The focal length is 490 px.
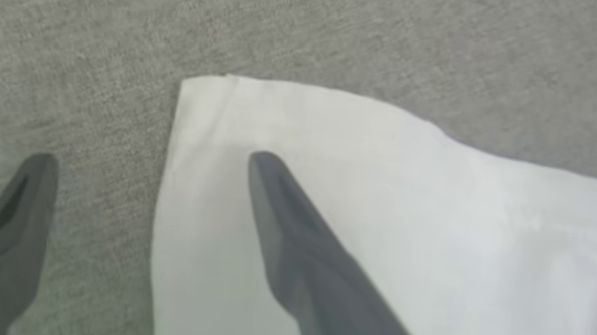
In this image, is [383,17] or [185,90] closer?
[185,90]

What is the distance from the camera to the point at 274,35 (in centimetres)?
13.4

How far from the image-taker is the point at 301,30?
0.138m

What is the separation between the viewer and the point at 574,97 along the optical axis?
16.9cm

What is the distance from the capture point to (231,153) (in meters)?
0.125

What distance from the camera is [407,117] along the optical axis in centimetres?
14.5

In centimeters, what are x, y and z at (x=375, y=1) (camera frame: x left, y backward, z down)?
(-2.2, -14.8, -4.9)

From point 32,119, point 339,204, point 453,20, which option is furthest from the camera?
point 453,20

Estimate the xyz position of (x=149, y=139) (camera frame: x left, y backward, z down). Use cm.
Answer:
(3.7, -11.8, -0.7)

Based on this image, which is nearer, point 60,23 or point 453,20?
point 60,23

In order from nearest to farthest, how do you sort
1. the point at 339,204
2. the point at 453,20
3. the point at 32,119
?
1. the point at 32,119
2. the point at 339,204
3. the point at 453,20

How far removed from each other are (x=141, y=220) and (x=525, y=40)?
0.419ft

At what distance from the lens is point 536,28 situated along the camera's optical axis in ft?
0.549

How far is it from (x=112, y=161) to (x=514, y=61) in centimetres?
12.2

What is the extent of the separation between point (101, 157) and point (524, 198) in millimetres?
115

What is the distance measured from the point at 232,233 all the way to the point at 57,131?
0.164 ft

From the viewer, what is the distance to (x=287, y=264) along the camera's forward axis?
8.4cm

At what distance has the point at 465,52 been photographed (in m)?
0.156

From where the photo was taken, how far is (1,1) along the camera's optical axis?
10.9 cm

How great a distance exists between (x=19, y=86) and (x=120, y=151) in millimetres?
30

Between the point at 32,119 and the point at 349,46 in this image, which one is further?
the point at 349,46

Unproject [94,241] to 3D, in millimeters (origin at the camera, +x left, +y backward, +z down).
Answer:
(48, -110, 18)

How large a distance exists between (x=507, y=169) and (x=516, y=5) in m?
0.053
